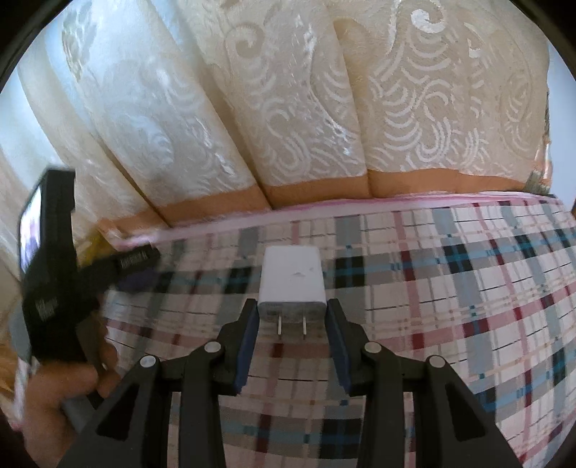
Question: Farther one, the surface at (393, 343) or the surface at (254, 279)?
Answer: surface at (254, 279)

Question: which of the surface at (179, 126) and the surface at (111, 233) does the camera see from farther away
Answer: surface at (111, 233)

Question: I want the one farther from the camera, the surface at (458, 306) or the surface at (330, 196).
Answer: surface at (330, 196)

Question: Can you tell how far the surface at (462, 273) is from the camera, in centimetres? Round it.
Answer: 12

